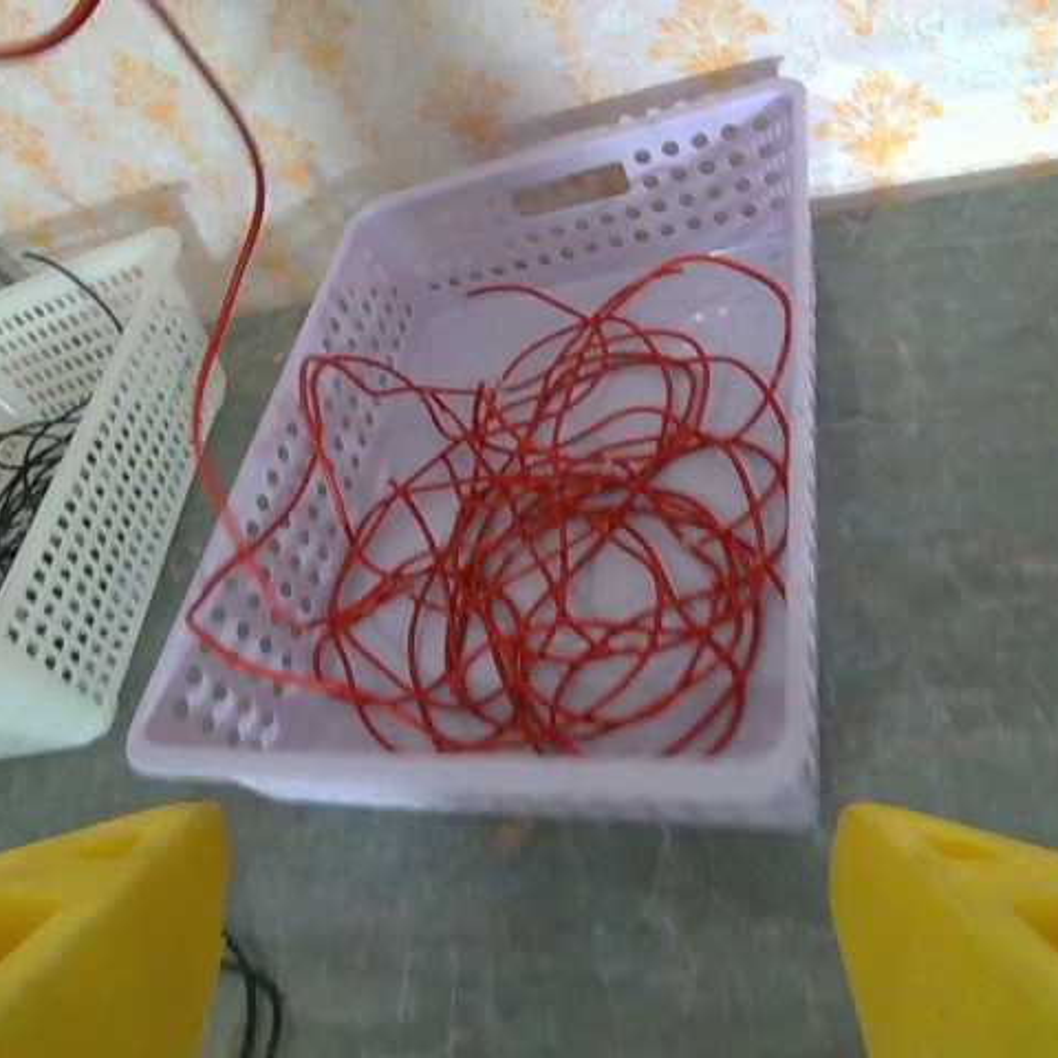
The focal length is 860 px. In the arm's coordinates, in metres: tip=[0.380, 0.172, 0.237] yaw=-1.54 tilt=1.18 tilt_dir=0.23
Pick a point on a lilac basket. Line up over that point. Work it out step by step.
Lilac basket: pixel (587, 210)
Going straight down, the gripper lands: below the picture
Error right in the picture ≈ -0.040 m
Error up in the picture ≈ 0.394 m
Picture right, in the arm's axes = (cos(yaw), sin(yaw)) = (cos(-1.54), sin(-1.54)) = (0.031, -1.000)
Picture up, in the arm's axes = (-sin(yaw), cos(yaw)) = (1.000, 0.031)
Move = error right × picture right + error up × picture up = -0.040 × (0.031, -1.000) + 0.394 × (1.000, 0.031) = (0.393, 0.052) m
Goal = tip + move = (0.380, 0.172) + (0.393, 0.052) = (0.773, 0.224) m
Distance to move = √(0.393² + 0.052²) = 0.396 m
Lined up before the move (within 0.02 m)? 0.396 ≥ 0.02, so no
